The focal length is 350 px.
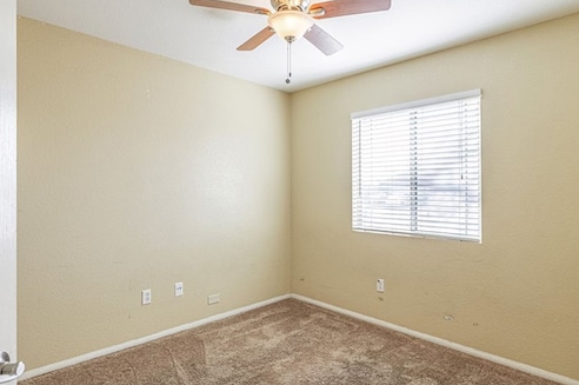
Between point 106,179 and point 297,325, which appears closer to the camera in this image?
point 106,179

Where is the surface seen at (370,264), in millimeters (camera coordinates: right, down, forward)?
(767, 681, 3290)

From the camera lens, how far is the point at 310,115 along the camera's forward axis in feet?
12.5

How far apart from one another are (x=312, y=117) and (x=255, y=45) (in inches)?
66.3

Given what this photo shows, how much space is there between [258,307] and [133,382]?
1.55 meters

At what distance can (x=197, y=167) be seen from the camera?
3.21 meters

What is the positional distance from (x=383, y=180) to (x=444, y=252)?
82cm

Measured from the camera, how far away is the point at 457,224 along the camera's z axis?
8.96 ft

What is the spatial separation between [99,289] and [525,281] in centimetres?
309

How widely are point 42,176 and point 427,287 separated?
119 inches

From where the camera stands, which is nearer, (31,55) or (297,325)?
(31,55)

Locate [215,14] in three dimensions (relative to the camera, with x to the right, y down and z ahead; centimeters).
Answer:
(-47, -114, 221)

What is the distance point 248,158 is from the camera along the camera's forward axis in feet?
11.9

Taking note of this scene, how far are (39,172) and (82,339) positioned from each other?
1.24 metres

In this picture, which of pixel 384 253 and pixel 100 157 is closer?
pixel 100 157

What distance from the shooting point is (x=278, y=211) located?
3.92 metres

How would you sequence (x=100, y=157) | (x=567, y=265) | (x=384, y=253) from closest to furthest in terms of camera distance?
(x=567, y=265) → (x=100, y=157) → (x=384, y=253)

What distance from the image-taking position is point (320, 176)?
3729 mm

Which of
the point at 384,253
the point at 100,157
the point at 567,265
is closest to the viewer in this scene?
the point at 567,265

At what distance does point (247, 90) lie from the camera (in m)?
3.61

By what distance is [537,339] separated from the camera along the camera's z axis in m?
2.35

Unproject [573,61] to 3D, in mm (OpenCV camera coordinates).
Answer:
(1817, -836, 2191)

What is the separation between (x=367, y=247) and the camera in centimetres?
331
